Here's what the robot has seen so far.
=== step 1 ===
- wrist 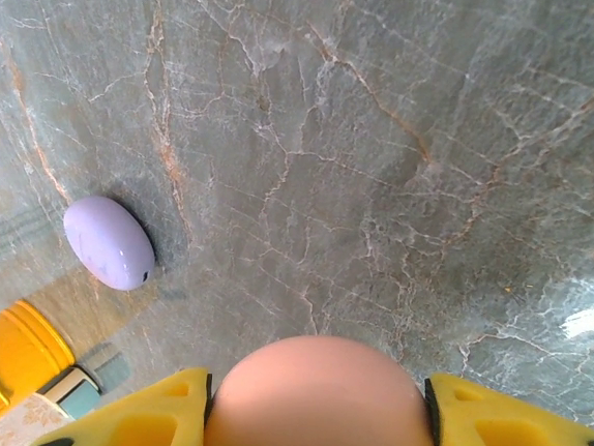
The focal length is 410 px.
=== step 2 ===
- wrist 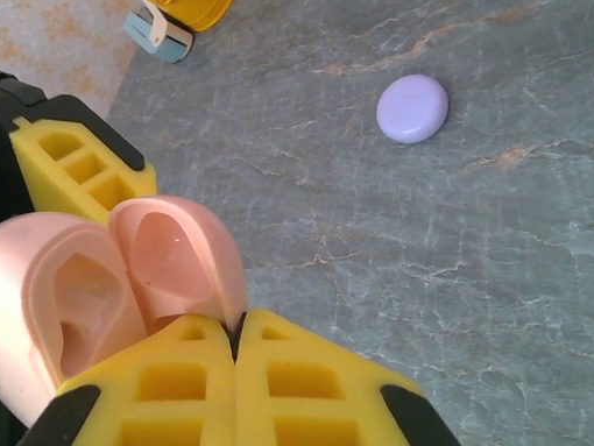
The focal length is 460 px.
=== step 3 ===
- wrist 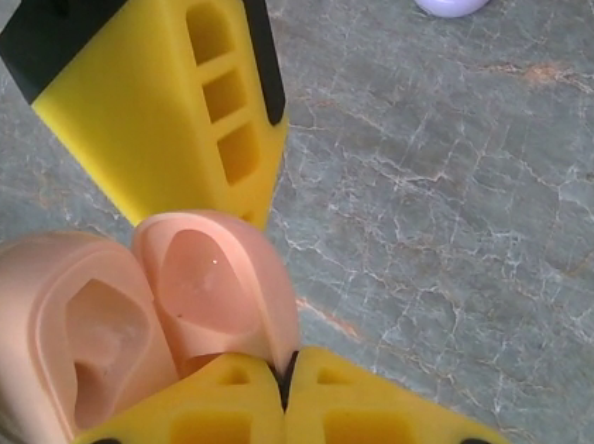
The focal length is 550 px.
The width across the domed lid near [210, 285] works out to 2.1 centimetres.
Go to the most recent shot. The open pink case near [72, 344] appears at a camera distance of 7.5 centimetres.
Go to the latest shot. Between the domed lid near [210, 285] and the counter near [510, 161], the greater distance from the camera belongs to the counter.
